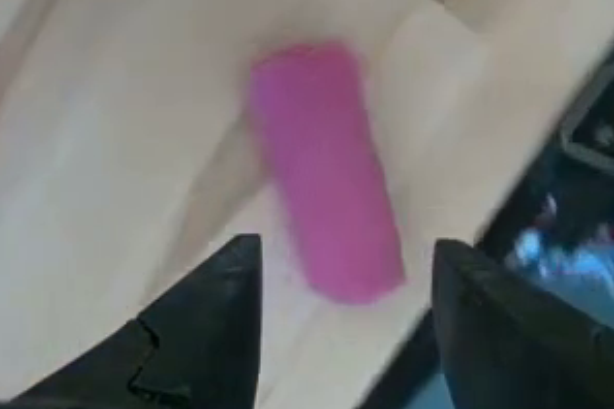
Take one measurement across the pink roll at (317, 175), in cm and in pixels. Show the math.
Actual span ≈ 4.5 cm
Edge pixels: (274, 186), (381, 161)
Apparent span = √((381 - 274)² + (186 - 161)²) = 110 px
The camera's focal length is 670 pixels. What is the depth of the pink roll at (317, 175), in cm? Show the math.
Depth = focal length · actual span / apparent span = 670 · 4.5 / 110 = 27.4 cm
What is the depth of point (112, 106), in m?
0.270
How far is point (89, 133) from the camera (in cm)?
27.0
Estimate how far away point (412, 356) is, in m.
0.336
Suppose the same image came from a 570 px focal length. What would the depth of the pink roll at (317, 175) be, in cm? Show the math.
Depth = focal length · actual span / apparent span = 570 · 4.5 / 110 = 23.3 cm
